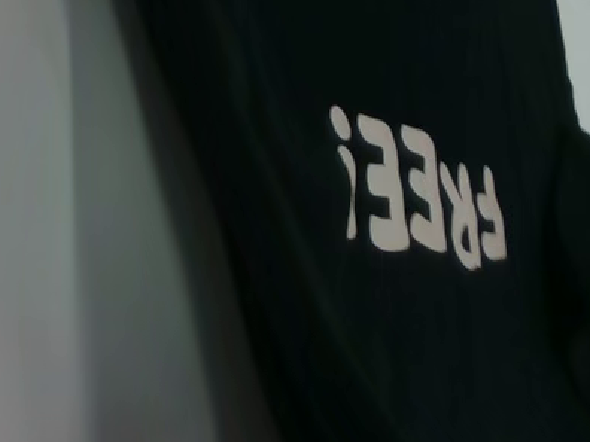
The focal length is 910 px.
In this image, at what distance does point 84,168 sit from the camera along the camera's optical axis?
0.222m

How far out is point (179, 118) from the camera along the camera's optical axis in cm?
25.7

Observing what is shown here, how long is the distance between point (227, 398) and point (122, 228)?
5.9cm

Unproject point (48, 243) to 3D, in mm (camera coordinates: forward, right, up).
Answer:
(208, -57, -5)

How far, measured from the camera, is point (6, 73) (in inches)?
8.16

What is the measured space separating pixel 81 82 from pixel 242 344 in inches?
3.57

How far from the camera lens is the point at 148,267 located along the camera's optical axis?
23.6cm

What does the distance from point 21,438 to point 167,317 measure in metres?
0.057

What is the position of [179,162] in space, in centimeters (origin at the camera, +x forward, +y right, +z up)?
(25.5, -3.3, 1.7)

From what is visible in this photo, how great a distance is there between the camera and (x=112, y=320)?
221 millimetres

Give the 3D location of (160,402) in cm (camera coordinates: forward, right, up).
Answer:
(23.1, -3.4, -4.6)

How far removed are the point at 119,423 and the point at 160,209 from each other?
5.9 cm

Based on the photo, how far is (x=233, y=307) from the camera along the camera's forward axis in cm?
26.6

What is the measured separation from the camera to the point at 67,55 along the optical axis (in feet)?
0.737

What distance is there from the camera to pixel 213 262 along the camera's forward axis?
0.262m

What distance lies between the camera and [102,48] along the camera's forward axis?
9.30 inches
